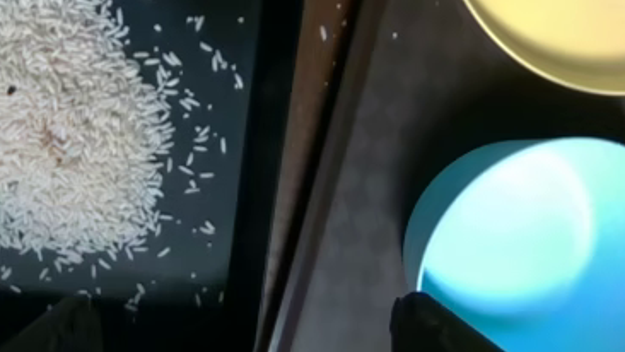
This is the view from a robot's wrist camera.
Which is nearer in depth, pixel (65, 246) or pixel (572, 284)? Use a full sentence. For pixel (65, 246) versus pixel (572, 284), closer to the camera is pixel (65, 246).
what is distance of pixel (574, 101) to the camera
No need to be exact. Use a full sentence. Pixel (574, 101) is at a depth of 27cm.
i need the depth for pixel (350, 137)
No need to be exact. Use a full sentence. The camera sees pixel (350, 137) at a depth of 25cm.
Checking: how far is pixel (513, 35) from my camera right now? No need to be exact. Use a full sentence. In this image, the depth of pixel (513, 35) is roughly 25cm.
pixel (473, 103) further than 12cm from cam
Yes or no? Yes.
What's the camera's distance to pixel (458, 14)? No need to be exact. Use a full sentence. The range from the camera to pixel (458, 14) is 25cm.
